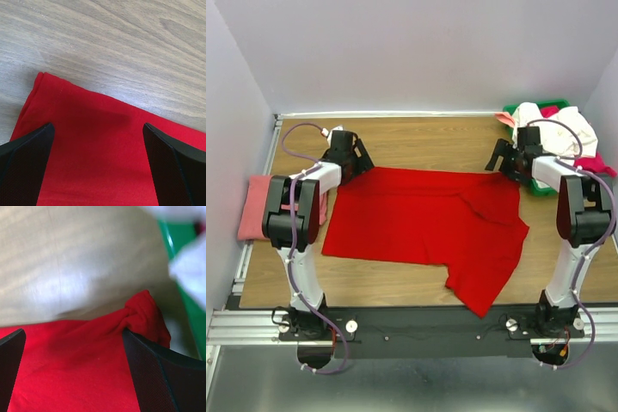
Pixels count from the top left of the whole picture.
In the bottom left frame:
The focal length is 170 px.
Fingertips: closer than 0.03 m to the cloth at x=78, y=378? Answer yes or no. -> no
